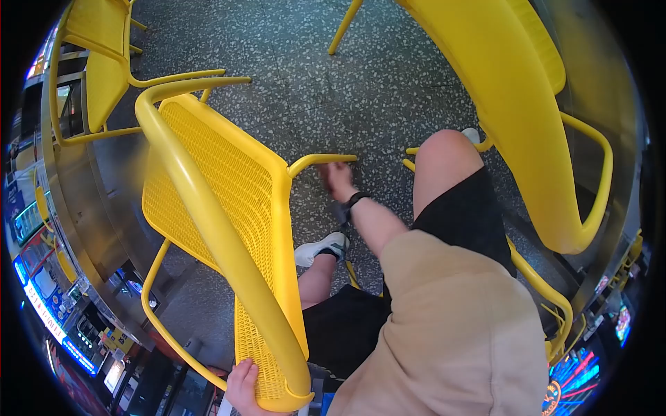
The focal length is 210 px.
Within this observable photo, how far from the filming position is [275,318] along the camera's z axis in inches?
5.29

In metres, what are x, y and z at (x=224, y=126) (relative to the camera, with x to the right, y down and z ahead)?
(-0.219, -0.146, 0.380)

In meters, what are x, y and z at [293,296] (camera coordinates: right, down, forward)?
(-0.048, 0.127, 0.252)

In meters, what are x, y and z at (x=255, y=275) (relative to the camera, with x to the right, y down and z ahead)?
(-0.051, 0.053, 0.132)

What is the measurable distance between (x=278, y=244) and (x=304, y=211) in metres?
0.565

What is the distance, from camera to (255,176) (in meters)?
0.419

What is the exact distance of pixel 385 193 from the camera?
841 millimetres

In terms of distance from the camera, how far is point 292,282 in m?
0.272

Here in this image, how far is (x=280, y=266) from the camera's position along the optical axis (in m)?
0.298

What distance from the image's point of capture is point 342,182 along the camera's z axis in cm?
58.9

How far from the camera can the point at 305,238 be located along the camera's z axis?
94.7cm

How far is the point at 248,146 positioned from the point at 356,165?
48.1 cm

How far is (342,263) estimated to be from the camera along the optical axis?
100.2cm

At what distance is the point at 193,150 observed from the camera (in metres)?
0.403

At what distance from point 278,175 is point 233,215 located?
0.163m
